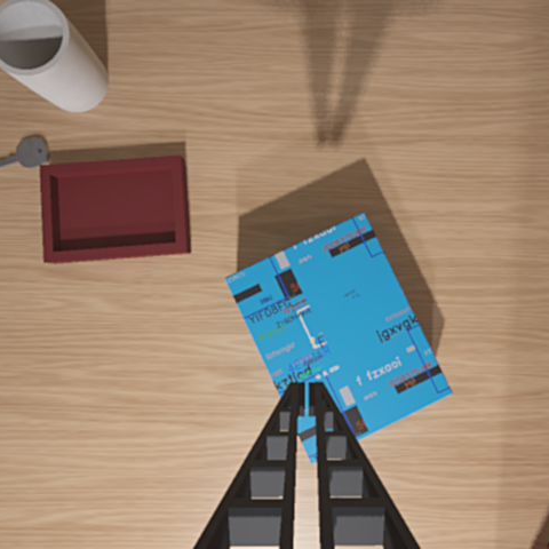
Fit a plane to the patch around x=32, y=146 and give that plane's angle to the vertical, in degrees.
About 89°.

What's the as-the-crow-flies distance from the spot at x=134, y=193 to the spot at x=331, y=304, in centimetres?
About 16.3 centimetres.

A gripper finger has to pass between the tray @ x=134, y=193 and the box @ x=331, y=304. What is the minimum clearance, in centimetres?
About 3.7 centimetres.

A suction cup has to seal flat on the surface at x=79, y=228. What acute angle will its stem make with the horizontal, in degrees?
About 90°.

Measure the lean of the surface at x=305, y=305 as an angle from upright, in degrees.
About 90°.

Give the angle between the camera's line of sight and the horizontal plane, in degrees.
About 84°.

